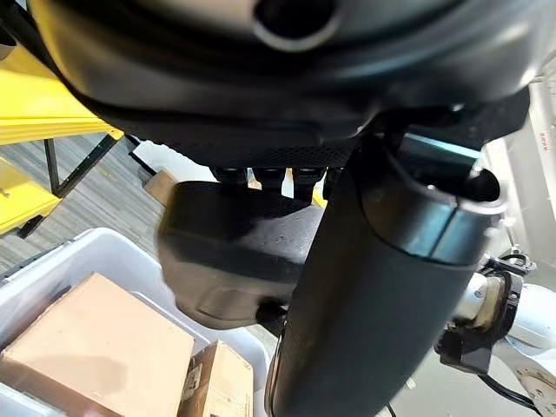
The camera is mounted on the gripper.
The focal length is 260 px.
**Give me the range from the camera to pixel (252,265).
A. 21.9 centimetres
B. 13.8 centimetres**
B. 13.8 centimetres

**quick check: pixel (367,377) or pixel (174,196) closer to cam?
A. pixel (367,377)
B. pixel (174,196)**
A. pixel (367,377)

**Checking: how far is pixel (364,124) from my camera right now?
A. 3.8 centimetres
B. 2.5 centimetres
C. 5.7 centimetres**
C. 5.7 centimetres

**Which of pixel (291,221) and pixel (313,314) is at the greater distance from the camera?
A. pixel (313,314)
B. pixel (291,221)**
B. pixel (291,221)

